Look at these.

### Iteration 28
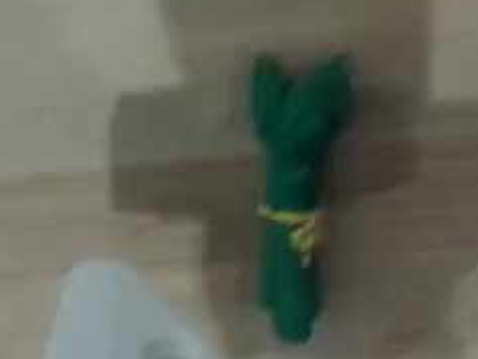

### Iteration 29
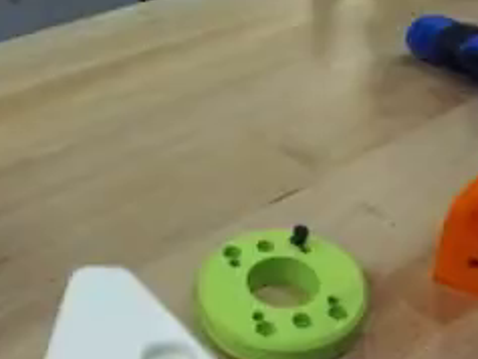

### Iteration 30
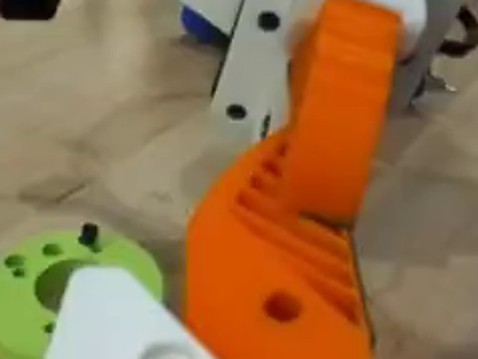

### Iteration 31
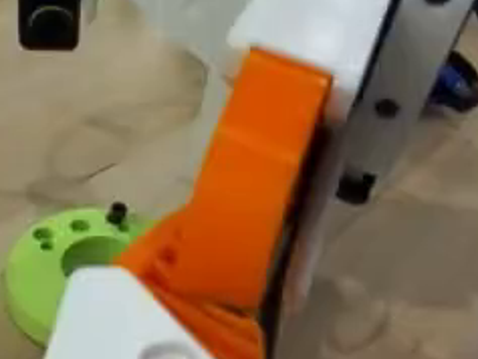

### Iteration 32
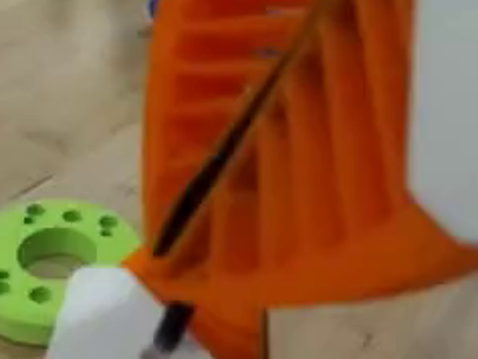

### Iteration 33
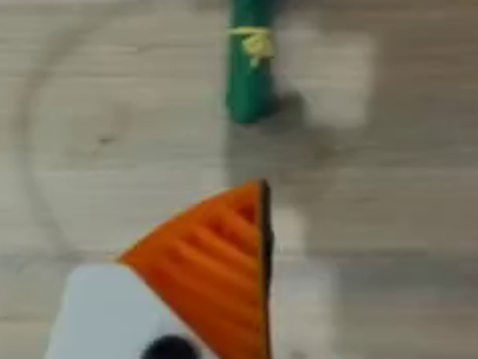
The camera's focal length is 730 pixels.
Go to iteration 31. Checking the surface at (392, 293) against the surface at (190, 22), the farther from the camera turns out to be the surface at (392, 293).
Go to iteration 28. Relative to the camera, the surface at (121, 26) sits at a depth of 258 mm.
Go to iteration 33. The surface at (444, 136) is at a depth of 384 mm.
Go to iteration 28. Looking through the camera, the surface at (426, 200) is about 283 mm away.
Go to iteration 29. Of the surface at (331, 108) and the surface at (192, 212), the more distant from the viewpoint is the surface at (331, 108).
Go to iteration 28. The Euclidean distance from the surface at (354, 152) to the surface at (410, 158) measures 22 mm.
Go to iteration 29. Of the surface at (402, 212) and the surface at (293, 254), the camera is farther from the surface at (402, 212).
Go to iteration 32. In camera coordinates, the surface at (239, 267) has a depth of 126 mm.
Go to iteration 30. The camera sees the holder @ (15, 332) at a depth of 333 mm.
